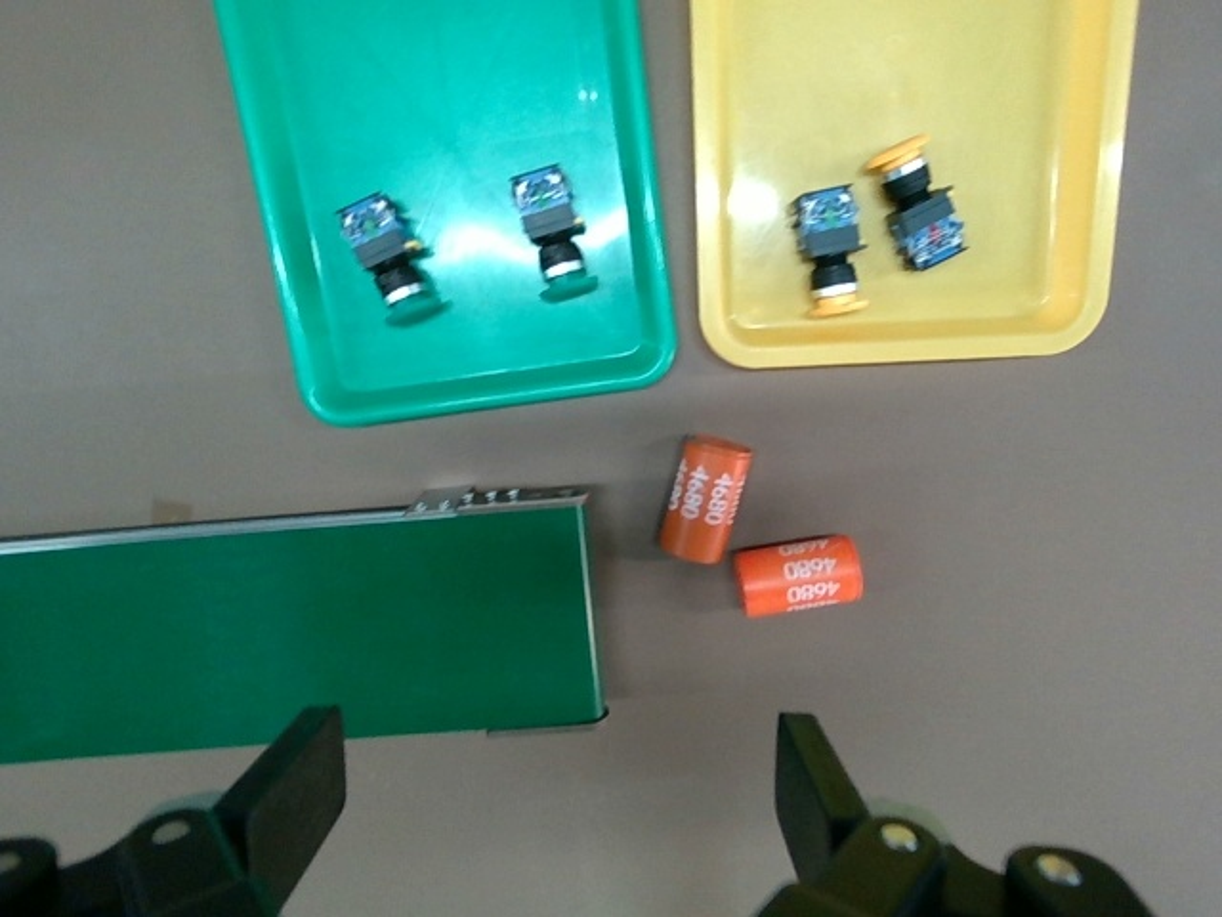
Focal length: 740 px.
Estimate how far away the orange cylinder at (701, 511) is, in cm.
50.9
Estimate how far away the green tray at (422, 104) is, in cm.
47.1
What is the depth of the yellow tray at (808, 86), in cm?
47.0
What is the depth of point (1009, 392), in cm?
51.5
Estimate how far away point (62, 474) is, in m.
0.53
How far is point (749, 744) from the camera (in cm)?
57.4
